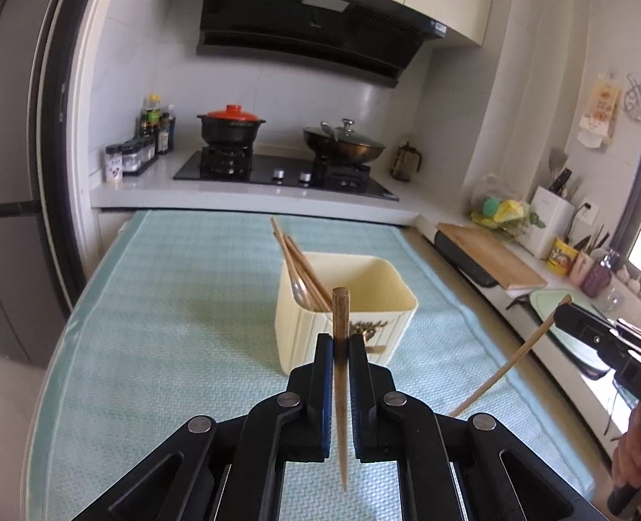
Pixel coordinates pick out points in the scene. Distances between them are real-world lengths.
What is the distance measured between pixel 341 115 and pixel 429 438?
1.381 meters

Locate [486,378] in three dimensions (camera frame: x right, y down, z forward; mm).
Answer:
(289, 206, 412)

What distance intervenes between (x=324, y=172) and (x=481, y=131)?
2.059ft

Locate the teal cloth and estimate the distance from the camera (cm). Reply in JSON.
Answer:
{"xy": [163, 315], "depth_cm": 40.6}

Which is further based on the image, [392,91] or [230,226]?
[392,91]

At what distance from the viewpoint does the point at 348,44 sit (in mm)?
923

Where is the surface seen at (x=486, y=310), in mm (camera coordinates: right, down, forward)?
(399, 120, 605)

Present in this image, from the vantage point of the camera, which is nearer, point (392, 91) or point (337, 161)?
point (337, 161)

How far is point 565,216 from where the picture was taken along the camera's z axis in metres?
0.769

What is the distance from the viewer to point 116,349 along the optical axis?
0.325 m

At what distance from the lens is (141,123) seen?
0.880 meters

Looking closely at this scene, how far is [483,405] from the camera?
0.361 m

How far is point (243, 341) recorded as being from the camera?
15.94 inches

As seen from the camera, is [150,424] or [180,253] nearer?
[150,424]

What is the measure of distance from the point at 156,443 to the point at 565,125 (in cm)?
145.9

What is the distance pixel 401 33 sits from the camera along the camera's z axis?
2.861 feet

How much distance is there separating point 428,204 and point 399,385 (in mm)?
832

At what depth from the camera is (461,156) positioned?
0.997 metres
